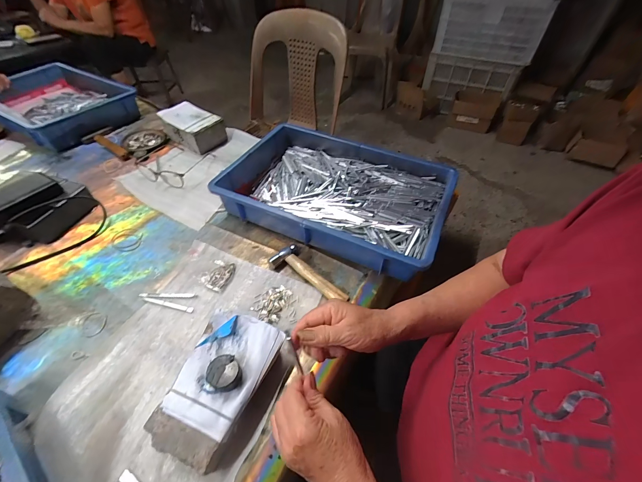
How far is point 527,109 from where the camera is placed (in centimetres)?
141.8

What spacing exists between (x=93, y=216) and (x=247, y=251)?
1.068 feet

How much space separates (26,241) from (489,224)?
147.7 cm

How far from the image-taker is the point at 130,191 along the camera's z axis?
625 millimetres

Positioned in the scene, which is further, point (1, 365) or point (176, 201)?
point (176, 201)

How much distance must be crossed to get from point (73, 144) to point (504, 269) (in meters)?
0.987

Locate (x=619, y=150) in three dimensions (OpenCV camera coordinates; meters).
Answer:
(1.325, -0.403, 1.262)

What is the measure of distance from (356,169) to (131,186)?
1.637 feet

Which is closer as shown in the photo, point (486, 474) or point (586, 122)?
point (486, 474)

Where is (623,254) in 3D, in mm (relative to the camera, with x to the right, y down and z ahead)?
(196, 9, 184)

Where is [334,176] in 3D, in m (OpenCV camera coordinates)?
(0.030, -0.141, 0.627)

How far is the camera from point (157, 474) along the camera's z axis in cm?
32.2

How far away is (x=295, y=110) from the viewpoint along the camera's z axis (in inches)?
43.21

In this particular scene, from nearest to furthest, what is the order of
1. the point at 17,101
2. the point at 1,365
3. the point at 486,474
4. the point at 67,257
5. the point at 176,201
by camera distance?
the point at 486,474 → the point at 1,365 → the point at 67,257 → the point at 176,201 → the point at 17,101

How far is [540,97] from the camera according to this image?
55.88 inches

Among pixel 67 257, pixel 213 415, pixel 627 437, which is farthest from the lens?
pixel 67 257

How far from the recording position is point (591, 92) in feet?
4.819

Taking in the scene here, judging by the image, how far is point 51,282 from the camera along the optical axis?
0.477m

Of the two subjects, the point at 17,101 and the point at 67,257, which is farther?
the point at 17,101

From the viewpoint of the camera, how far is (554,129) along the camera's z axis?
4.749 feet

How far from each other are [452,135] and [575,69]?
2.057ft

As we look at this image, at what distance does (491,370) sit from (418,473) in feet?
0.506

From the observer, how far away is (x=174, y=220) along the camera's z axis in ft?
1.900
